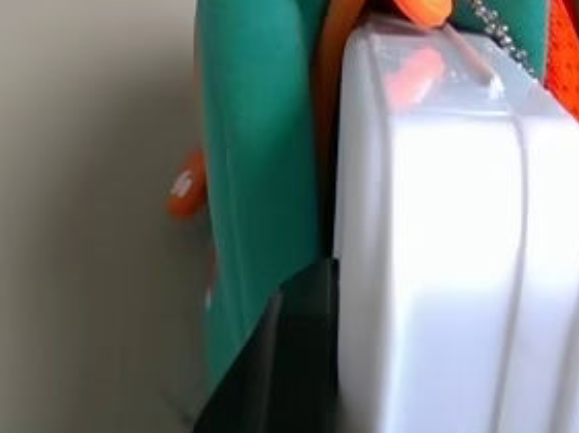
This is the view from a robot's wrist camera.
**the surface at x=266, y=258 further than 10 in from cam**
no

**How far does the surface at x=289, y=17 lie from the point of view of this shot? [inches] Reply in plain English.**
The surface at x=289, y=17 sits about 5.6 in away.

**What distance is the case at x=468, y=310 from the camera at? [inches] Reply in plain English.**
It's roughly 3.3 in from the lens.

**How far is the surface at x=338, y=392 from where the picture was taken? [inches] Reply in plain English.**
Approximately 3.7 in.

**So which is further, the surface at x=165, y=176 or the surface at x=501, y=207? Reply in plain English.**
The surface at x=165, y=176 is further away.

